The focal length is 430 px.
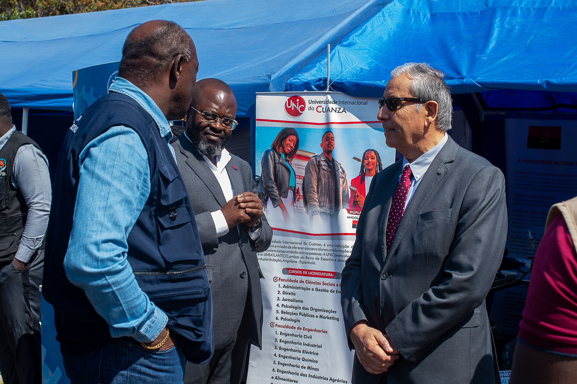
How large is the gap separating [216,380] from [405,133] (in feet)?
5.51

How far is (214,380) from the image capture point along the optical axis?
240 cm

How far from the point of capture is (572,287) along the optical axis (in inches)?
33.4

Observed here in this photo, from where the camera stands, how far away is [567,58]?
255 cm

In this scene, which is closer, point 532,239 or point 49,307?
point 49,307

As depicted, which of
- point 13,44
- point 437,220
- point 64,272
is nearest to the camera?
point 64,272

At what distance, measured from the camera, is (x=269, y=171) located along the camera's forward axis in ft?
9.82

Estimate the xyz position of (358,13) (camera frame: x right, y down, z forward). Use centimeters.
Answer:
(66, -168, 403)

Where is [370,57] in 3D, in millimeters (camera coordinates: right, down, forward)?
(613, -1001, 3203)

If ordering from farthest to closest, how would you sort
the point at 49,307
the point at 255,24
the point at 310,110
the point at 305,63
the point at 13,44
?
the point at 13,44 → the point at 255,24 → the point at 305,63 → the point at 310,110 → the point at 49,307

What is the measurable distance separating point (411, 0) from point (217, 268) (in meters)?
2.99

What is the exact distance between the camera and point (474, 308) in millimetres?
1650

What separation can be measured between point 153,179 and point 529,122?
147 inches

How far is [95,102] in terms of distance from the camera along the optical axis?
137cm

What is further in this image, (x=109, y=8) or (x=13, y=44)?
(x=109, y=8)

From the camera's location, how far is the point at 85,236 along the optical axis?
3.87 ft

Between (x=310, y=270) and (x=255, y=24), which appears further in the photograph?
(x=255, y=24)

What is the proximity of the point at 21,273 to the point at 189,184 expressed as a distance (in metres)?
1.72

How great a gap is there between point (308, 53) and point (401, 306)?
2.45 metres

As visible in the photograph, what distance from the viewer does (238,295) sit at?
7.83ft

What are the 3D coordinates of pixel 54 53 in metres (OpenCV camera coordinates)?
(-3.14, -1.87, 5.77)

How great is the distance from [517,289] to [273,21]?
12.7 feet

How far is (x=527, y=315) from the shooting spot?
936 millimetres
